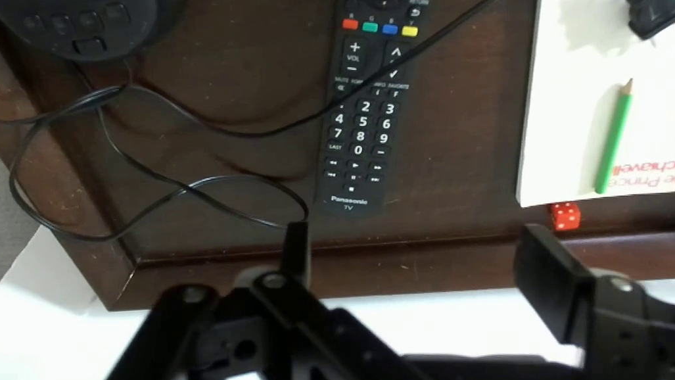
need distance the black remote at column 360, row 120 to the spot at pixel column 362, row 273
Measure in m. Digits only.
0.151
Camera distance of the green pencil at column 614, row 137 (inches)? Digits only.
12.5
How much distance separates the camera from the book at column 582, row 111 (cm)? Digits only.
31.2
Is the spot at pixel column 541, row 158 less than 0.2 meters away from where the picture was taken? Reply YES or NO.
NO
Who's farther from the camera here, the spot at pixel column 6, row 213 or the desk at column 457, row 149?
spot at pixel column 6, row 213
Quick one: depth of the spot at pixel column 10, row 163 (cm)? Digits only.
31.7
